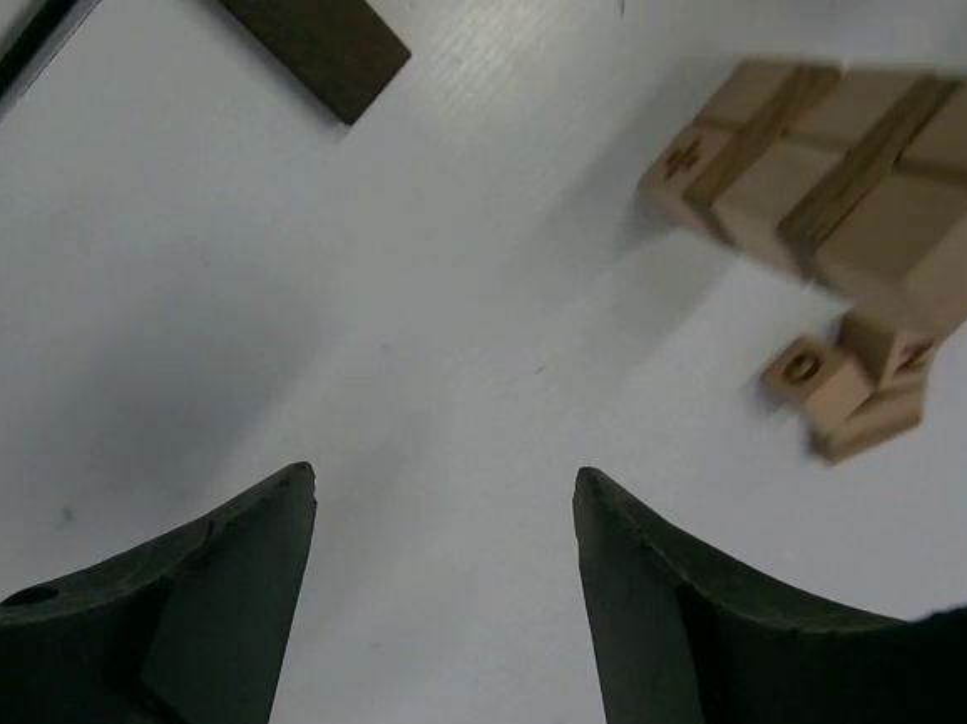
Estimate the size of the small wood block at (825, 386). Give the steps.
Physical size: about 4.1 cm
Endpoints: (788, 349), (852, 413)
Size in pixels = sqrt((852 - 788)^2 + (413 - 349)^2) = 91 px
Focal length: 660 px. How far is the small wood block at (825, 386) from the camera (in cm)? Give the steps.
Depth = focal length * physical size / size in pixels = 660 * 4.1 / 91 = 29.7 cm
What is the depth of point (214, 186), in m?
0.212
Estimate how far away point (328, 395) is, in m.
0.258
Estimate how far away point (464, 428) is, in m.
0.284
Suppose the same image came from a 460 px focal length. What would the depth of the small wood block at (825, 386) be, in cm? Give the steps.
Depth = focal length * physical size / size in pixels = 460 * 4.1 / 91 = 20.7 cm
